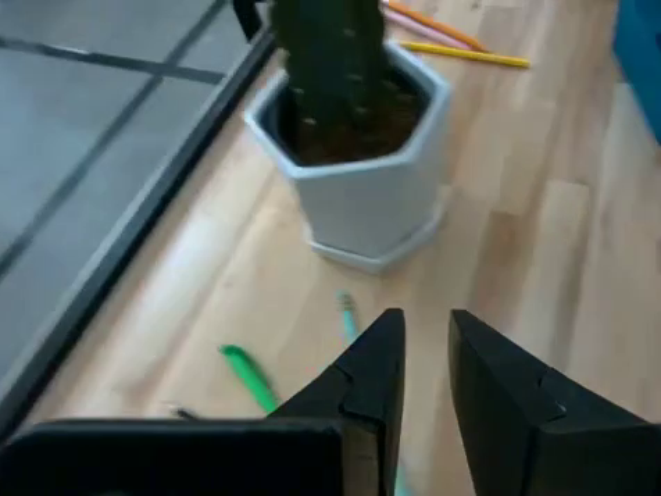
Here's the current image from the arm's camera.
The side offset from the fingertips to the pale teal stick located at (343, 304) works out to 5.2 cm left.
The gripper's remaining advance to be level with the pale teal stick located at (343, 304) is 25.1 cm.
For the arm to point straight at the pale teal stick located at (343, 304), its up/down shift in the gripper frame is 11.7 cm down.
